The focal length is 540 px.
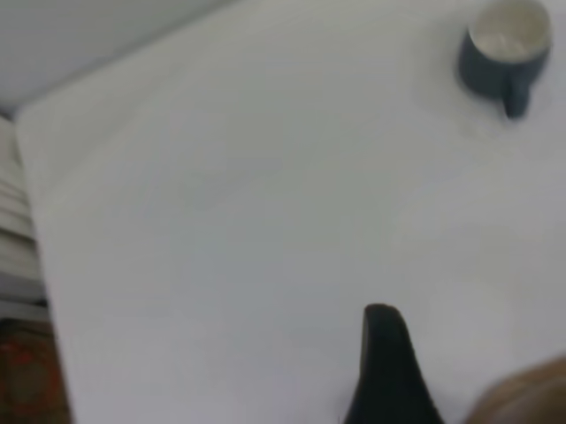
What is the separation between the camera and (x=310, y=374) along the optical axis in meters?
0.583

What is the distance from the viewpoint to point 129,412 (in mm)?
616

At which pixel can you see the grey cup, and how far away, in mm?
[506,49], 612 mm

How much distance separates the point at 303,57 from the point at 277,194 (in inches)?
7.14

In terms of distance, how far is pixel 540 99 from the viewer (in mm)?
603

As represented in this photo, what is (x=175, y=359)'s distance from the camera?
620 millimetres

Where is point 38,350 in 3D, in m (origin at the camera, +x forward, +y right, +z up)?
(1.728, -0.791, -0.417)

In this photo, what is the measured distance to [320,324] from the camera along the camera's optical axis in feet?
1.949

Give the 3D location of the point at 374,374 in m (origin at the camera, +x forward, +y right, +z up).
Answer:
(0.095, 0.015, -0.027)

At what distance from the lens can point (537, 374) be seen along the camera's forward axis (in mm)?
533

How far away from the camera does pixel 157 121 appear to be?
2.327 ft

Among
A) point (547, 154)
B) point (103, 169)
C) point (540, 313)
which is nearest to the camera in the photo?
point (540, 313)

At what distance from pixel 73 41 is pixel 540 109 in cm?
57.2

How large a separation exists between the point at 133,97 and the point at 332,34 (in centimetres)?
27.5

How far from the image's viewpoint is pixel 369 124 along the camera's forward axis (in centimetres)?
64.2

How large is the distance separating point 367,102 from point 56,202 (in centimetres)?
42.0

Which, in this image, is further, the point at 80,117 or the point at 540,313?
the point at 80,117

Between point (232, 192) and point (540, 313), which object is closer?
point (540, 313)
